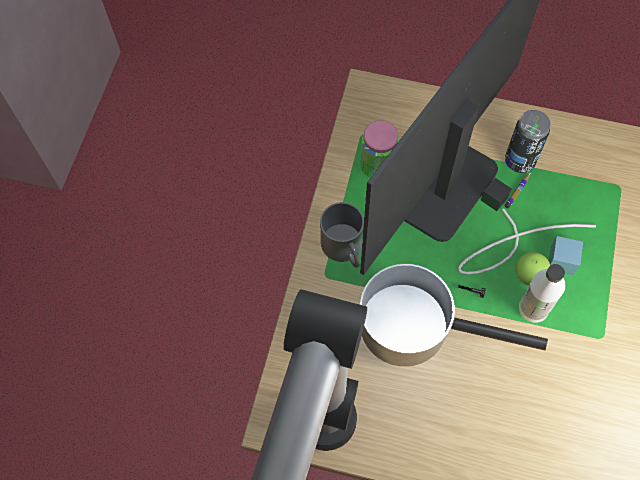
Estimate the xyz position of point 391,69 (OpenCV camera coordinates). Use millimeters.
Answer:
(239, -569, 2877)

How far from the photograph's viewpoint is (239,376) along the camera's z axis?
2.446 meters

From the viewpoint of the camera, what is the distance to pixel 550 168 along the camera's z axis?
1.775 metres

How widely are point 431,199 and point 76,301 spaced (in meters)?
1.272

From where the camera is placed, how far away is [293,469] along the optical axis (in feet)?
3.435

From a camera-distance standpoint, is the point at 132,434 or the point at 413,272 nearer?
the point at 413,272

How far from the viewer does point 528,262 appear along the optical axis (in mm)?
1625

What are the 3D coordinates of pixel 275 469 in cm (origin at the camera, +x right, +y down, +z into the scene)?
(-5.4, 27.8, 104.3)

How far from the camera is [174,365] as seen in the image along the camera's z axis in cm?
246.2

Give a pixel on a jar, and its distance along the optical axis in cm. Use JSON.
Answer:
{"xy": [377, 145], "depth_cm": 166.4}

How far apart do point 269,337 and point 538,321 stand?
40.72 inches

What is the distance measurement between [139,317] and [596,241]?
1.370 meters

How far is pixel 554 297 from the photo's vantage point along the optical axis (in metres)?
1.520

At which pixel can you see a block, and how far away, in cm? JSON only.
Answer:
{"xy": [566, 254], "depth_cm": 163.9}

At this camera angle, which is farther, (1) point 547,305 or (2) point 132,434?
(2) point 132,434

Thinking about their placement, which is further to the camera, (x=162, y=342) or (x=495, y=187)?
(x=162, y=342)

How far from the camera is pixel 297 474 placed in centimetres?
105.0

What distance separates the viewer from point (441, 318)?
64.50 inches

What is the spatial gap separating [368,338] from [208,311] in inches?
41.35
